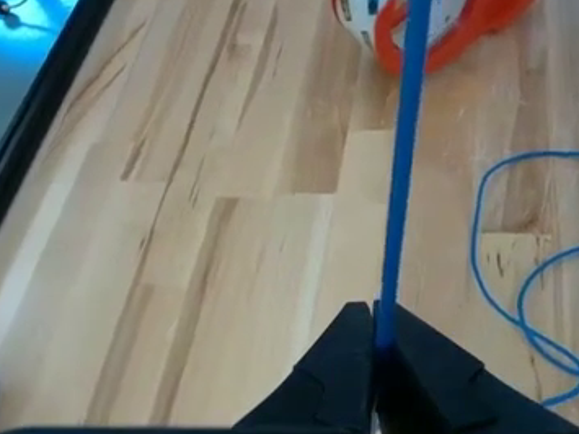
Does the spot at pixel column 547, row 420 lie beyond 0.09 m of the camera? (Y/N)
N
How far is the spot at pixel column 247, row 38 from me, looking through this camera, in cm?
I'd estimate 45.7 cm.
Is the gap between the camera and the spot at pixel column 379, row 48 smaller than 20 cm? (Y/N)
N
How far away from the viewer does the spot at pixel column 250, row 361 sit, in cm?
Roughly 30.5 cm.
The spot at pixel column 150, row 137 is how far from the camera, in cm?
Somewhere near 42.7 cm.
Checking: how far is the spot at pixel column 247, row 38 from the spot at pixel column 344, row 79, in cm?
About 10.8 cm apart.
